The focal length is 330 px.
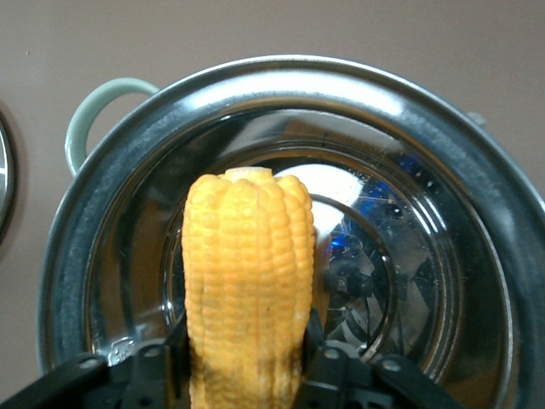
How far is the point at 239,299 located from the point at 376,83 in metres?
0.103

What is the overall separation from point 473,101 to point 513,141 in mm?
41

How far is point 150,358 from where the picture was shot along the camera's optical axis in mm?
112

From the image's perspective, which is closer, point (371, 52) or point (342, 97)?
point (342, 97)

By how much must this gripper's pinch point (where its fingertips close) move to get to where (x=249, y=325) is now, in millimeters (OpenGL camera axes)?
(1, 16, 44)

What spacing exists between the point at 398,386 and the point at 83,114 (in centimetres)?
19.9

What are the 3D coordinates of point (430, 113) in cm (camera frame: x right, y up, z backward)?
(6.4, 3.8, -13.4)

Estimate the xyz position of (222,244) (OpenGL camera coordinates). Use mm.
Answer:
(-18, -14, -117)

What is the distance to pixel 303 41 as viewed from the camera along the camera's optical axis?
287mm

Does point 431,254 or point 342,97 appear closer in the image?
point 342,97

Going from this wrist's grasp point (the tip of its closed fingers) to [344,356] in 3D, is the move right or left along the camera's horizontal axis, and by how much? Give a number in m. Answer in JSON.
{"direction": "right", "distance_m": 0.035}

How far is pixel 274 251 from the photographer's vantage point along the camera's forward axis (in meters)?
0.118

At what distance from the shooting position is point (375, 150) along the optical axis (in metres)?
0.173

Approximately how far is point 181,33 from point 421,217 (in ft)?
0.903

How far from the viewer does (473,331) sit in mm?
167

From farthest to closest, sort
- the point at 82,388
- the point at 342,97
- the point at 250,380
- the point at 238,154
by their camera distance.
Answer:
the point at 238,154 > the point at 342,97 > the point at 250,380 > the point at 82,388

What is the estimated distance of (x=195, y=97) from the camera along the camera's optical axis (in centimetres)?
15.6

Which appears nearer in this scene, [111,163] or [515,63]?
[111,163]

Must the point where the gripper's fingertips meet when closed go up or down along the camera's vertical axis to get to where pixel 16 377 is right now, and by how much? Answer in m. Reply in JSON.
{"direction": "down", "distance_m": 0.113}

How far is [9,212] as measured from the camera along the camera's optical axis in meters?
0.348

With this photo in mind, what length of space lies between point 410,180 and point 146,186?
14.4 cm

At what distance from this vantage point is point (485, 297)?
156 millimetres

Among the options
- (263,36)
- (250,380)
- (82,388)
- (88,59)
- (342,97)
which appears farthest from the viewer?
(88,59)

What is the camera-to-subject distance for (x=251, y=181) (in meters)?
0.124

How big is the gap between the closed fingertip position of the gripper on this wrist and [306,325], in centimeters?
3.9

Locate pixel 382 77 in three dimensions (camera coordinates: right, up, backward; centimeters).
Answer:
(4.5, 5.3, -13.6)

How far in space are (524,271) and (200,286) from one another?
0.419 ft
